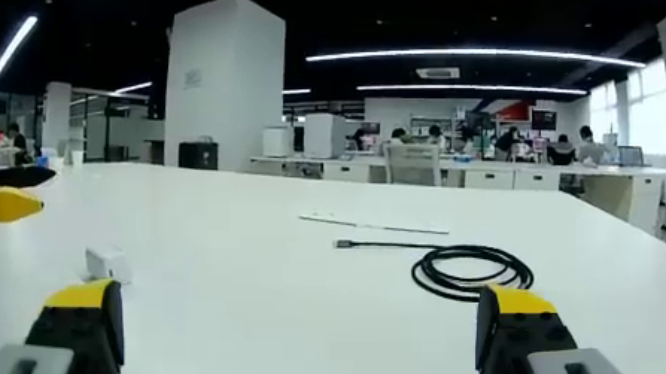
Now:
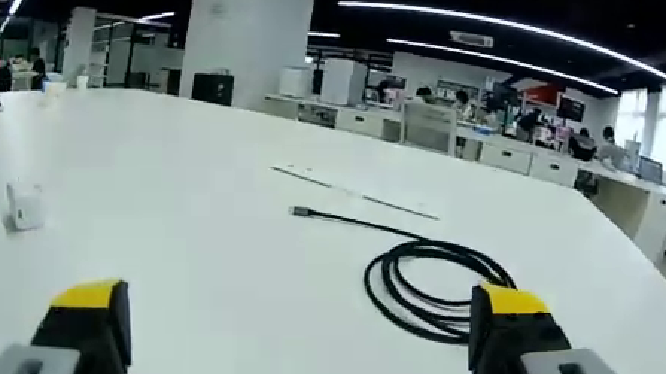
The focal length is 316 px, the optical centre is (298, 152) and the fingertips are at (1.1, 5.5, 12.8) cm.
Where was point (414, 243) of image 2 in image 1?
[439, 250]
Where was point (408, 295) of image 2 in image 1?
[454, 281]
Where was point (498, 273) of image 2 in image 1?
[513, 258]
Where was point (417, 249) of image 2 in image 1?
[443, 254]
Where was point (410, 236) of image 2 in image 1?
[433, 247]
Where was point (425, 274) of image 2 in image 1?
[457, 268]
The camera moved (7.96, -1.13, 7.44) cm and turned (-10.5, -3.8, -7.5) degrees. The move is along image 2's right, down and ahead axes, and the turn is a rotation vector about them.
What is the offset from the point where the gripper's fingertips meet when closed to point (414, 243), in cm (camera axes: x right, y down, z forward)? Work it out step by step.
Same point in image 1: (439, 250)
Lens distortion: too large to triangulate
Estimated depth ≈ 31.9 cm
Right of the camera ≈ 12.7 cm
Down from the camera ≈ 9.9 cm
Offset = (right, down, depth) - fingertips = (12.7, 9.9, 31.9) - (1.1, 5.5, 12.8) = (11.6, 4.4, 19.1) cm
Between the fingers? no
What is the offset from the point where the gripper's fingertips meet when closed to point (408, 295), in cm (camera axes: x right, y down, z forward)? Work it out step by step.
Same point in image 1: (454, 281)
Lens distortion: too large to triangulate
Estimated depth ≈ 23.8 cm
Right of the camera ≈ 9.4 cm
Down from the camera ≈ 12.1 cm
Offset = (right, down, depth) - fingertips = (9.4, 12.1, 23.8) - (1.1, 5.5, 12.8) = (8.3, 6.6, 11.0) cm
Between the fingers? no
